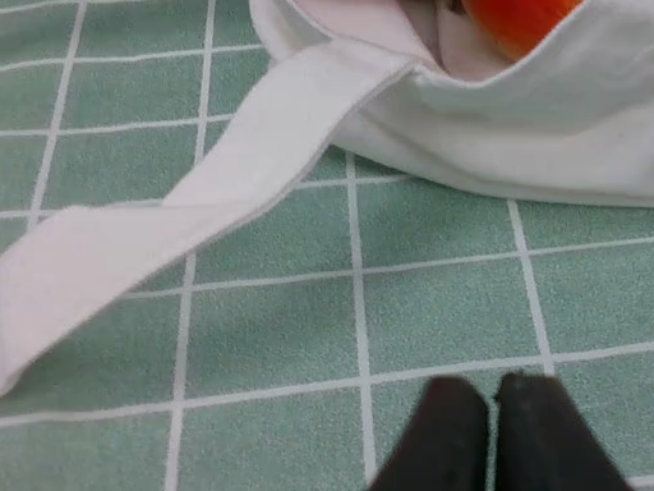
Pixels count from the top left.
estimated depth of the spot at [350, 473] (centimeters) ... 28.0
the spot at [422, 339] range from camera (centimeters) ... 30.5
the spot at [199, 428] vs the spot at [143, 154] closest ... spot at [199, 428]
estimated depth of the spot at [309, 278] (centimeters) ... 32.6
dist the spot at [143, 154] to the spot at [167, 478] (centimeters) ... 12.4
